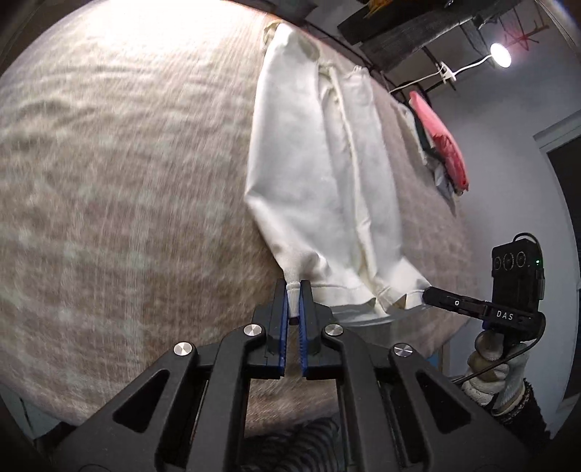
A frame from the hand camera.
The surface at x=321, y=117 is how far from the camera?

Roughly 8.9 inches.

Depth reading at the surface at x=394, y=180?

Roughly 12.1 inches.

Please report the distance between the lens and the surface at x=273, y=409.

Roughly 4.9 inches.

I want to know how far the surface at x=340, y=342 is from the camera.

Roughly 3.0 inches.

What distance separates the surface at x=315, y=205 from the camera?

Roughly 7.7 inches.

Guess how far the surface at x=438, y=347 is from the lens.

Roughly 10.4 inches.

